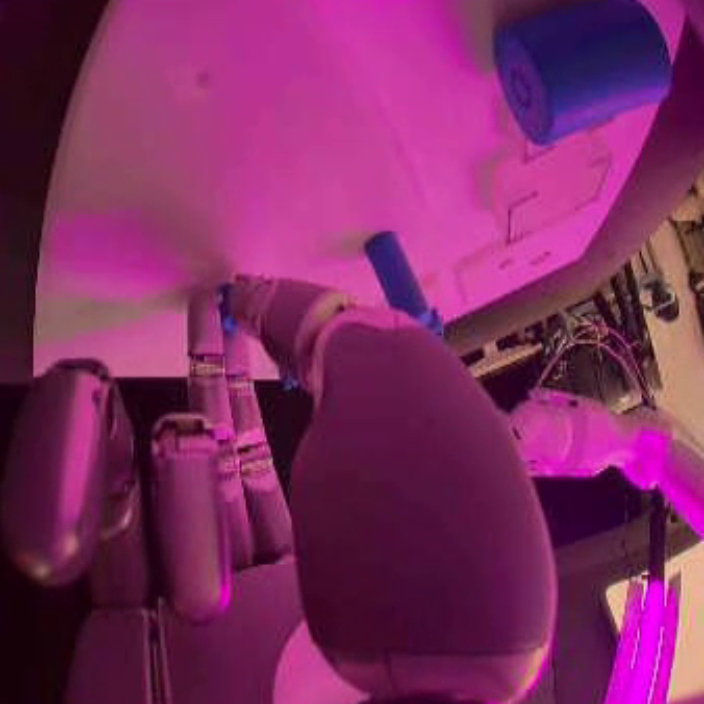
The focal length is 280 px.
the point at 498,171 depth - 13 centimeters
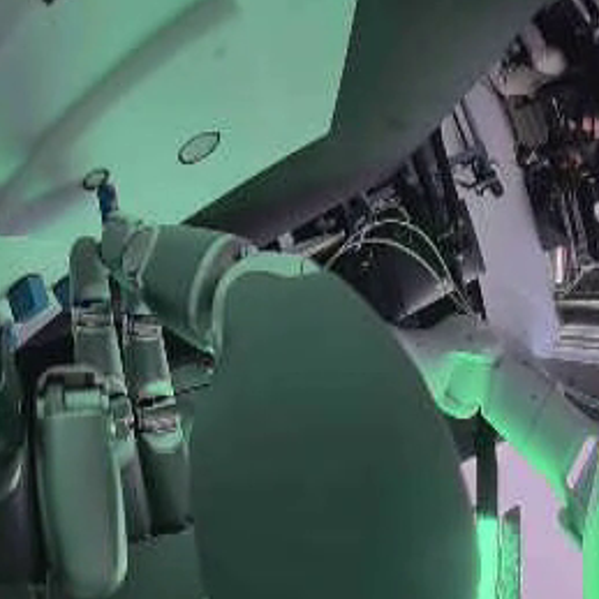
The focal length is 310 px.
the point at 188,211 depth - 23 centimeters
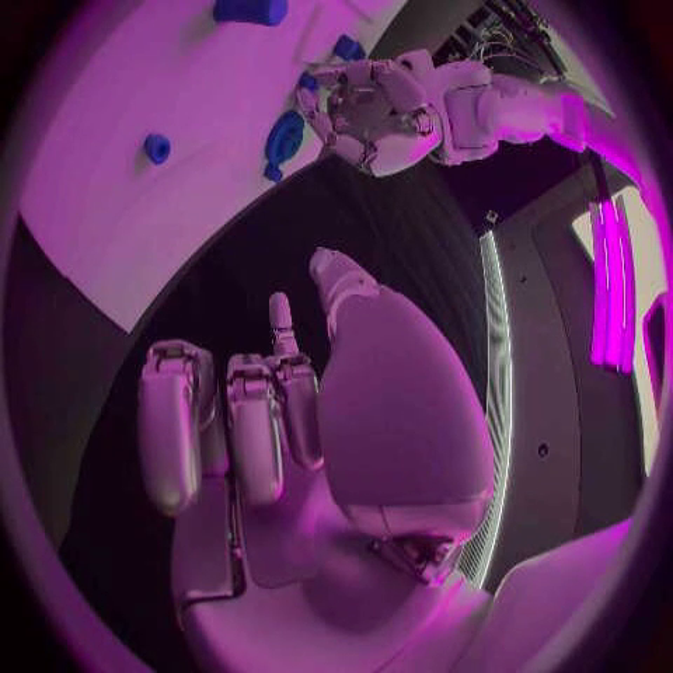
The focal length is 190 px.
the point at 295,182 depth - 31 centimeters
